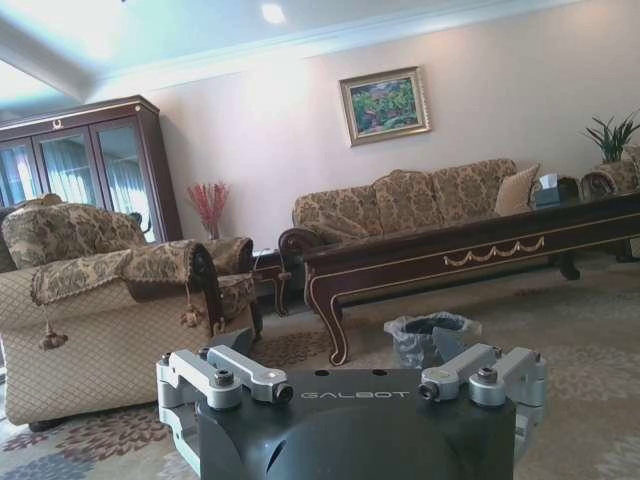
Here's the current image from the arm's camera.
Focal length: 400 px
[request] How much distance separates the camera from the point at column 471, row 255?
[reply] approx. 1.73 meters
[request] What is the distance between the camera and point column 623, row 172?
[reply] approx. 2.55 meters
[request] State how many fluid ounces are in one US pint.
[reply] There are 16 US fluid ounces in one US pint.
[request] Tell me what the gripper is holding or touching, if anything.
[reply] Nothing
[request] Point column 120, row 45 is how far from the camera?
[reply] approx. 3.37 meters
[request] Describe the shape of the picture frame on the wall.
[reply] Rectangular
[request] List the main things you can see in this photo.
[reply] There is a patterned sofa, an armchair, a long dark wooden table, a glass-fronted cabinet, a framed painting, some plants, a lined waste bin and a robot gripper.
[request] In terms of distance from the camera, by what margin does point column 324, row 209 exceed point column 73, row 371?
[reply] approx. 1.94 meters
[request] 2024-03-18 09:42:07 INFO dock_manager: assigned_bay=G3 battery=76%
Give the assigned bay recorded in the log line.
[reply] G3
